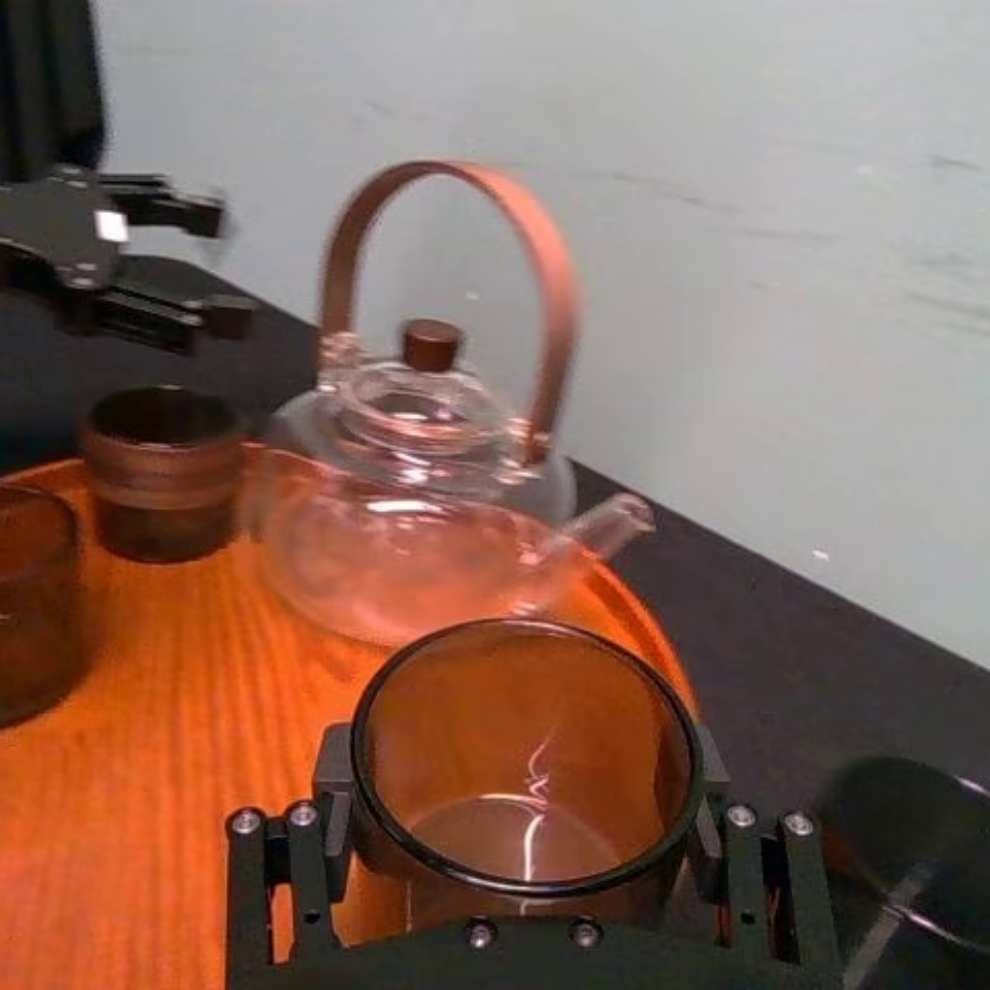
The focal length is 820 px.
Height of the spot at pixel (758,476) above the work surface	0.038m
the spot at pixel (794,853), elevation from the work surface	0.118m
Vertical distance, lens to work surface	0.221m
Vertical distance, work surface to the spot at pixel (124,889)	0.000m
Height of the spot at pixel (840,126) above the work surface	0.227m
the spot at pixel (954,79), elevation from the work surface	0.253m
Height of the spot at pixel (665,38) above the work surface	0.255m
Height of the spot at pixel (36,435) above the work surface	0.000m
